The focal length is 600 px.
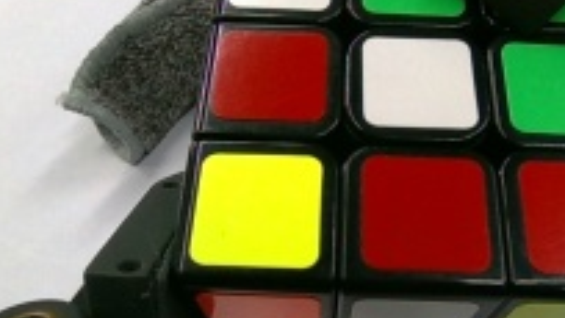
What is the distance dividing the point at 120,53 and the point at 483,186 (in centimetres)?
15.0

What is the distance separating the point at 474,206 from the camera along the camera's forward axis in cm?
6.6

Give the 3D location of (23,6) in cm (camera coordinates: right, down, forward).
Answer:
(-12.8, -7.5, 31.8)

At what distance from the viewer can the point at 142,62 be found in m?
0.20

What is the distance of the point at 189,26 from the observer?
195mm

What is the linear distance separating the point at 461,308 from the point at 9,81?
244 millimetres

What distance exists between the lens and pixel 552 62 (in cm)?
7.6

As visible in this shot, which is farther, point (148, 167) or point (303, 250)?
point (148, 167)

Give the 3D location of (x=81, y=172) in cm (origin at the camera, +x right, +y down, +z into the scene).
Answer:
(-6.8, 0.5, 21.1)

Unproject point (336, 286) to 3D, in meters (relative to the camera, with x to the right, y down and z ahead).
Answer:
(0.006, 0.014, 0.063)

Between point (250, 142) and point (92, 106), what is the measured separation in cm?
12.6

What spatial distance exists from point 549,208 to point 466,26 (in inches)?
1.07

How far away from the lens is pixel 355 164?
6.9 centimetres

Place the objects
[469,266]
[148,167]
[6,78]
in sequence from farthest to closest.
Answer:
[6,78] > [148,167] > [469,266]

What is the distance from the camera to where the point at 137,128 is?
0.665 feet

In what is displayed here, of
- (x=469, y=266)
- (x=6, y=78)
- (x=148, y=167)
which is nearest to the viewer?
(x=469, y=266)

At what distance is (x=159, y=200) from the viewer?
0.09 meters

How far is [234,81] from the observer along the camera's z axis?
76 millimetres

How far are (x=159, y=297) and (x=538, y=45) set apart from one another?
57 millimetres

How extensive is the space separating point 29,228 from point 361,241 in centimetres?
15.6

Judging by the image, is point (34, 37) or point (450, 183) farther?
point (34, 37)

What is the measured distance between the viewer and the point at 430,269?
0.06 metres

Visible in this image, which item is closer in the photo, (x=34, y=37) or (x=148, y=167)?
(x=148, y=167)
